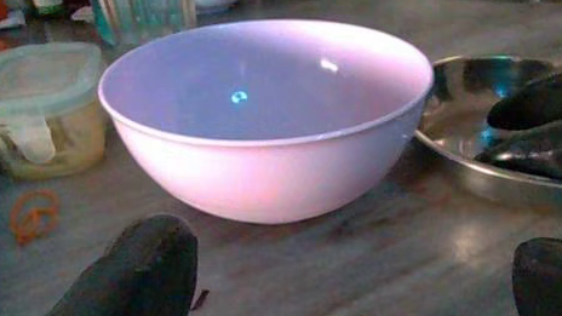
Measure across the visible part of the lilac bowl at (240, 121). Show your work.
Real size ≈ 11.5 cm
Endpoints: (113, 121), (418, 121)
Apparent size = 418 - 113 = 305 px
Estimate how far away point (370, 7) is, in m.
0.537
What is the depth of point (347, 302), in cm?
19.0
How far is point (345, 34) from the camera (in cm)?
26.4
